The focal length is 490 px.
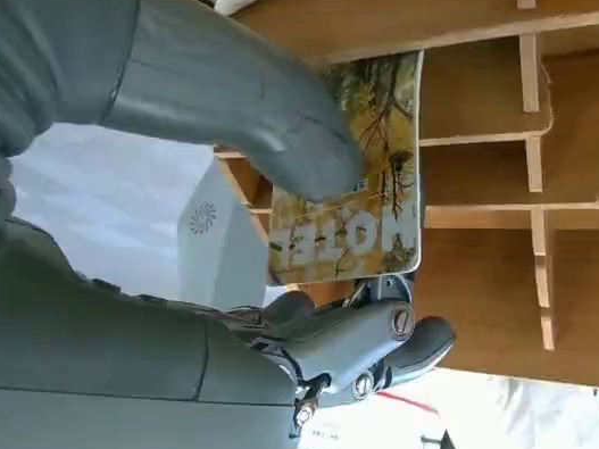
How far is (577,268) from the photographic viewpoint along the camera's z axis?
7.28 inches

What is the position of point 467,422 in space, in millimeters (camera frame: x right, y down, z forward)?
(230, 270, 654)

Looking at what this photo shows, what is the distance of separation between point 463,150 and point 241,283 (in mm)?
1220

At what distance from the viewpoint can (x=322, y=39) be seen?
0.132 meters

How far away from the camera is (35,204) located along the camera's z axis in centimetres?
354.1

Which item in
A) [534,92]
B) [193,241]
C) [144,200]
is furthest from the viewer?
[144,200]

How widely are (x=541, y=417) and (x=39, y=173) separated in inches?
115.05

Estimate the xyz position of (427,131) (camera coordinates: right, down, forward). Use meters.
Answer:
(0.036, -0.026, 0.133)

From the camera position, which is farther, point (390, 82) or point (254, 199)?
point (254, 199)

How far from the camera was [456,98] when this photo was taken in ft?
0.433

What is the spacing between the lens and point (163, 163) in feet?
7.810

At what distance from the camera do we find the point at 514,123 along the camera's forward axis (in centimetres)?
11.9

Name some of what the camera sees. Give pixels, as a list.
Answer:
- card [350, 205]

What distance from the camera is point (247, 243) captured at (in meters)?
1.371

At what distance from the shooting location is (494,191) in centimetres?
14.0

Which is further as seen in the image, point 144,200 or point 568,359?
point 144,200

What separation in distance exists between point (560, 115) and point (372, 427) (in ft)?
18.015
